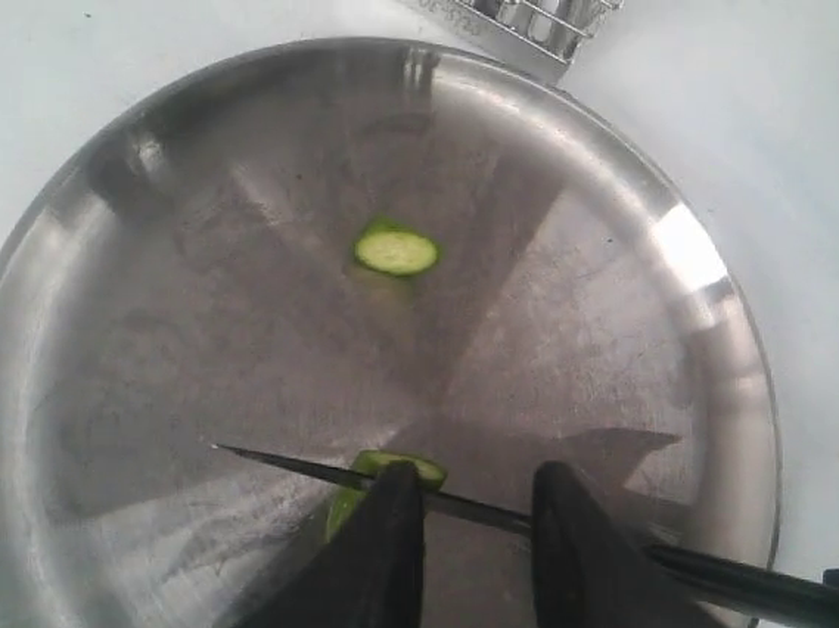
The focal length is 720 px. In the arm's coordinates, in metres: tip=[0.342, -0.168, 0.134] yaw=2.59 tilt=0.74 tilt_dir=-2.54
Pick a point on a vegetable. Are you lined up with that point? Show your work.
Vegetable: pixel (391, 249)
Where the gripper would land if it went straight down: (348, 530)
Error right in the picture ≈ 0.008 m
Error up in the picture ≈ 0.087 m
Picture right, in the arm's axes = (cos(yaw), sin(yaw)) = (cos(2.59), sin(2.59)) = (-0.852, 0.524)
Picture up, in the arm's axes = (-sin(yaw), cos(yaw)) = (-0.524, -0.852)
Move = error right * picture right + error up * picture up = 0.008 * (-0.852, 0.524) + 0.087 * (-0.524, -0.852) = (-0.052, -0.070) m
Goal = tip + move = (0.342, -0.168) + (-0.052, -0.070) = (0.290, -0.238) m
Distance to move = sqrt((-0.052)^2 + (-0.070)^2) = 0.087 m
Lined up (within 0.02 m)? 0.087 >= 0.02, so no
